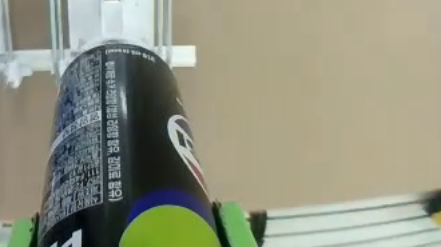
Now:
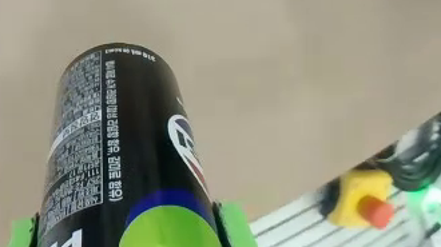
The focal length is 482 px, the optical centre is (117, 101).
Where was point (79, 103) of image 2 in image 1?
moved
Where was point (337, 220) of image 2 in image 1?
out of view
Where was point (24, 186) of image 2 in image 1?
[293, 73]
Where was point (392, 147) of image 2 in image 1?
out of view
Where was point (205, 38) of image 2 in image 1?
out of view
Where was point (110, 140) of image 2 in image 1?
moved
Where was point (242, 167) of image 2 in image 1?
out of view
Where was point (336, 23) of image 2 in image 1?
out of view
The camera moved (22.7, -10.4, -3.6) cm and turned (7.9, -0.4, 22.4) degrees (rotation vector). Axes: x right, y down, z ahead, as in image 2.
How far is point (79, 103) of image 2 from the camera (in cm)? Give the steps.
Match in image 1: it moved, so can't triangulate
Estimated depth: about 16.8 cm
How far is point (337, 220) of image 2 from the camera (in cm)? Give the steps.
Match in image 1: out of view, so can't triangulate
Estimated depth: about 59.7 cm
